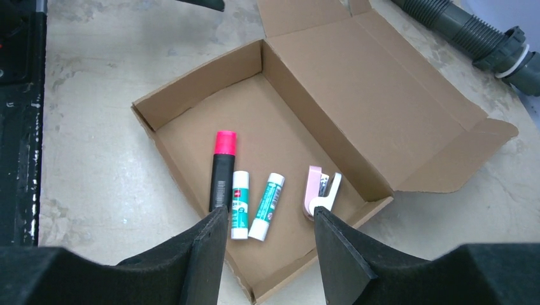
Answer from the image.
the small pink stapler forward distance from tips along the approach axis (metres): 0.124
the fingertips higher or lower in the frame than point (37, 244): higher
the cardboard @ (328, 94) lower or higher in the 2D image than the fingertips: higher
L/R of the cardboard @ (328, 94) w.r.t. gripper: right
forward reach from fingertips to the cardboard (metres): 0.214
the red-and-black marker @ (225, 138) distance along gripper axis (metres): 0.179
